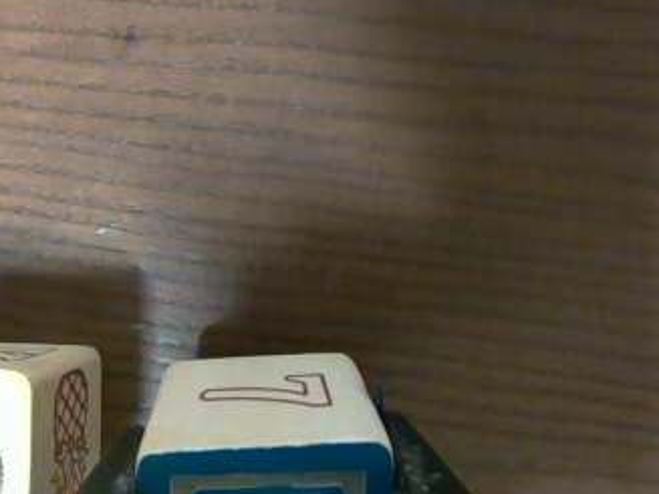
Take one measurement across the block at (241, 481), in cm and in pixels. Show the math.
True span ≈ 3.0 cm
Endpoints: (138, 481), (391, 481)
Apparent span = 391 − 138 = 253 px
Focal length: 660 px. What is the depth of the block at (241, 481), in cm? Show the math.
Depth = focal length × true span / apparent span = 660 × 3.0 / 253 = 7.8 cm
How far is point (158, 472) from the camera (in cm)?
7.6
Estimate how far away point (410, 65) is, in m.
0.11
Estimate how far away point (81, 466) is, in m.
0.10
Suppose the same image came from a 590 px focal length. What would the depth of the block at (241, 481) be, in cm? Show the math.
Depth = focal length × true span / apparent span = 590 × 3.0 / 253 = 7.0 cm
